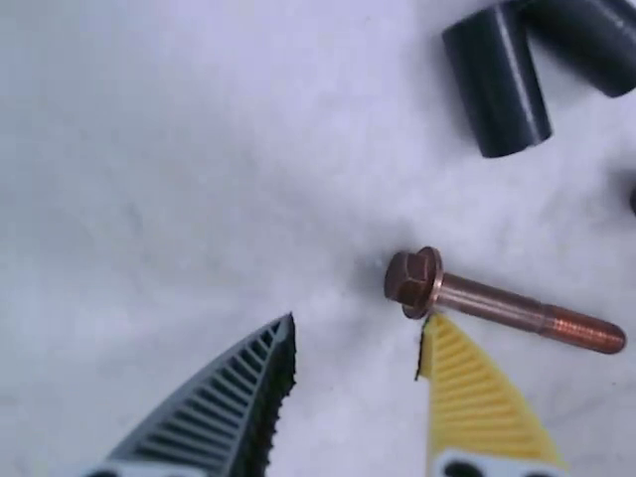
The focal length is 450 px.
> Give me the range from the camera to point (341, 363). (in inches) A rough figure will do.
6
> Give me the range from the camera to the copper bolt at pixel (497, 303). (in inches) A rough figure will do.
5
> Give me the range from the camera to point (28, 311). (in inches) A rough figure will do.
5
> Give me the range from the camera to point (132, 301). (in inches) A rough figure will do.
5
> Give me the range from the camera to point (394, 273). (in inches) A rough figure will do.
5
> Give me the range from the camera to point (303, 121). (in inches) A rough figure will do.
5
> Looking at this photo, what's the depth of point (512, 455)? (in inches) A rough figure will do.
3
